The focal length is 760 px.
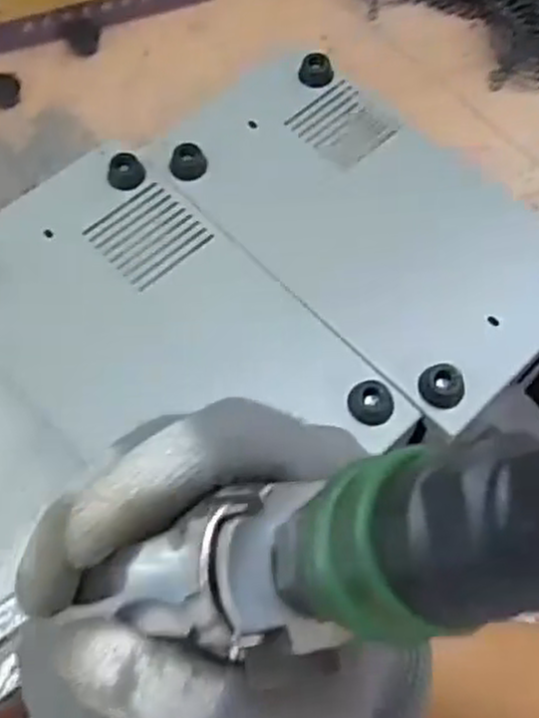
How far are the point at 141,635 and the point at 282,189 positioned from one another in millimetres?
377

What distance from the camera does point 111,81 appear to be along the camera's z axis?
0.544 m

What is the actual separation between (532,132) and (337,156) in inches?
5.57

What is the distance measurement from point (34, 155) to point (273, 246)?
0.183 metres

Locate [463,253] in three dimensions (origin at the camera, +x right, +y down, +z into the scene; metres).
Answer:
(0.122, -0.067, 0.479)

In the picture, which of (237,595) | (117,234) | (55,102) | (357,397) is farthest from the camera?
(55,102)

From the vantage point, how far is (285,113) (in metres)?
0.520

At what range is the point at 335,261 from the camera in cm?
47.4

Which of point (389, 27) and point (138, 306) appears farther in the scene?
point (389, 27)

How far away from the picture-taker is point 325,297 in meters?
0.461

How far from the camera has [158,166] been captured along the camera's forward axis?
49.4cm

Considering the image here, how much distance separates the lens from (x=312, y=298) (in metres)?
0.460

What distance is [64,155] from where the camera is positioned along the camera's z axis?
20.45 inches

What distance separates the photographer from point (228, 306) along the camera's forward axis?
1.493ft

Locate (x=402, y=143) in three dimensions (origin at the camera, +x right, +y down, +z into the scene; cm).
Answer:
(9.2, -14.9, 52.4)

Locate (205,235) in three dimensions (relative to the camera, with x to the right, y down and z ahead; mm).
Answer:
(-40, -78, 474)

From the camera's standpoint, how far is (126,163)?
1.593 ft

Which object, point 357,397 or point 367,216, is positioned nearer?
point 357,397

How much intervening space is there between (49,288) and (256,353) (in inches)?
5.21

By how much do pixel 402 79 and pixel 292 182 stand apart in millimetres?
128

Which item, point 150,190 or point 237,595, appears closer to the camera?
point 237,595

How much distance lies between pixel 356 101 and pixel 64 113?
8.09 inches

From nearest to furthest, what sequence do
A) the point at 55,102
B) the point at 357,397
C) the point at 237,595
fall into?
the point at 237,595
the point at 357,397
the point at 55,102
